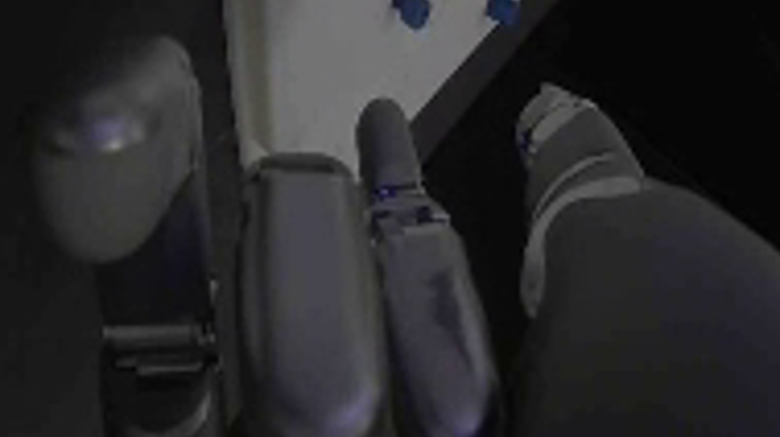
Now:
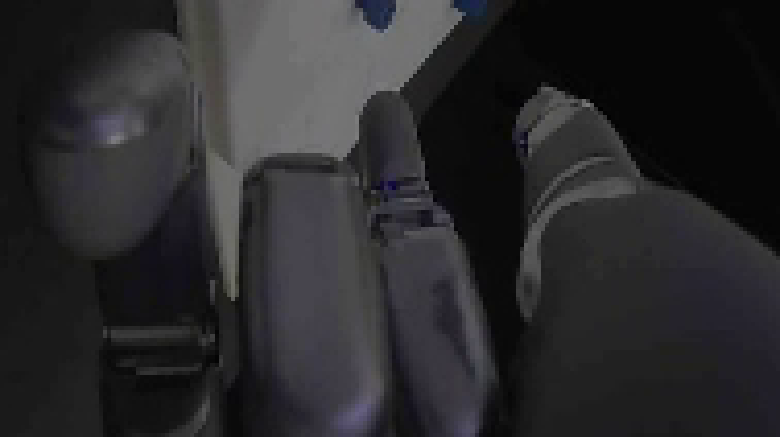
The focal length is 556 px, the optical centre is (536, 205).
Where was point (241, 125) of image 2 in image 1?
[280, 120]
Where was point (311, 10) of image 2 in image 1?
[351, 9]
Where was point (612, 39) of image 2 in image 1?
[644, 52]
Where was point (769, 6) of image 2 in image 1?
out of view
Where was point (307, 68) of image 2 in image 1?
[346, 65]
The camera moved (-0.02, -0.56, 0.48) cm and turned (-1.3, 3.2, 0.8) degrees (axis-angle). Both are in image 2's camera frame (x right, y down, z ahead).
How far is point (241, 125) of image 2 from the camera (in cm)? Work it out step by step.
In image 1: (280, 120)
Lens distortion: too large to triangulate
Depth: about 16.6 cm
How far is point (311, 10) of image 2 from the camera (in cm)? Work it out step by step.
In image 1: (351, 9)
Lens distortion: too large to triangulate
Depth: about 18.0 cm
